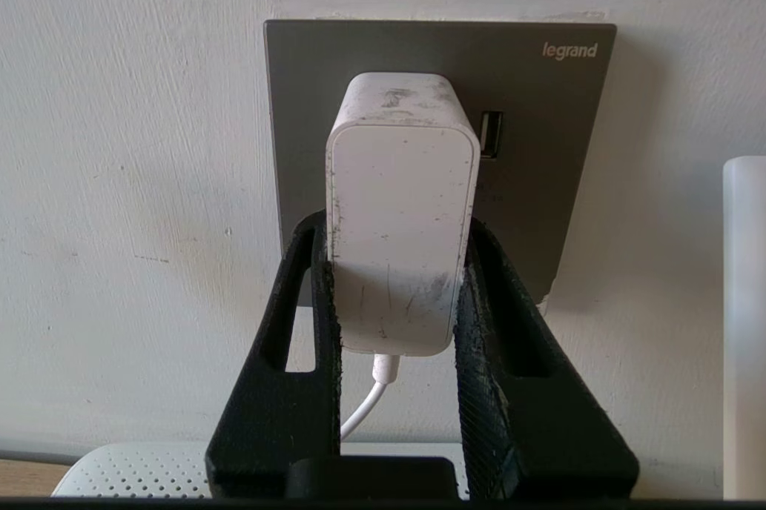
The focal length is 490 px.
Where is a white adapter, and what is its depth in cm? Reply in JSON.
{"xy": [403, 149], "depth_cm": 9.7}
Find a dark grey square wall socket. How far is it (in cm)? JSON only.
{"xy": [521, 67], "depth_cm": 12.9}
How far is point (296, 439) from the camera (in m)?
0.072
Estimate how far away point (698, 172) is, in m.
0.144
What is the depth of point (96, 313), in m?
0.201
